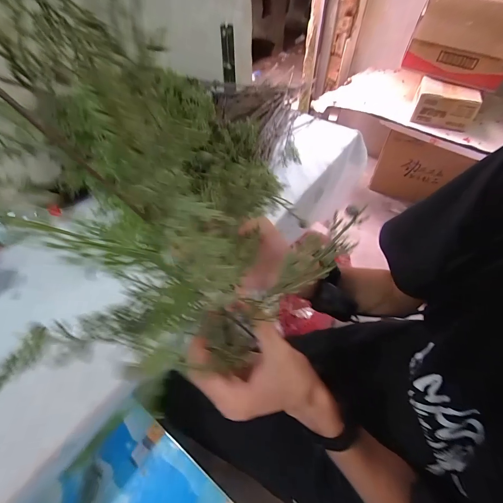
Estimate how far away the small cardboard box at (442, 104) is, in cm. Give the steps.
Opposite edges: (414, 97), (476, 114)
Real size ≈ 28.4 cm
Size in pixels = √((476 − 414)² + (114 − 97)²) = 64 px
Focal length ≈ 260 px
Depth = focal length × real size / size in pixels = 260 × 28.4 / 64 = 115.4 cm
